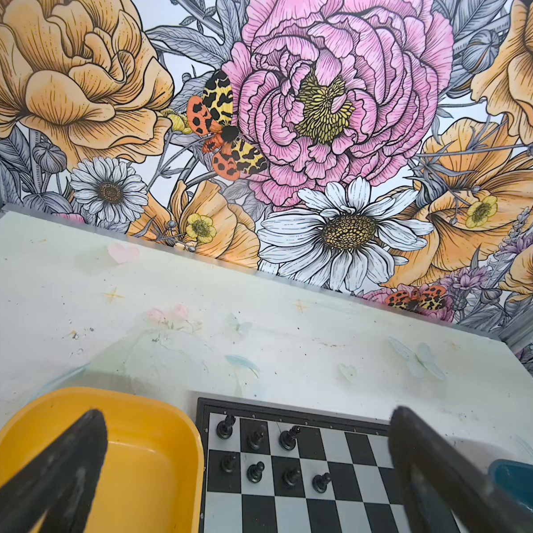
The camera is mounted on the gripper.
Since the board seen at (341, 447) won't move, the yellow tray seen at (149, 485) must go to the right in the image to meet it.
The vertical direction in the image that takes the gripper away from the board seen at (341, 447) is up.
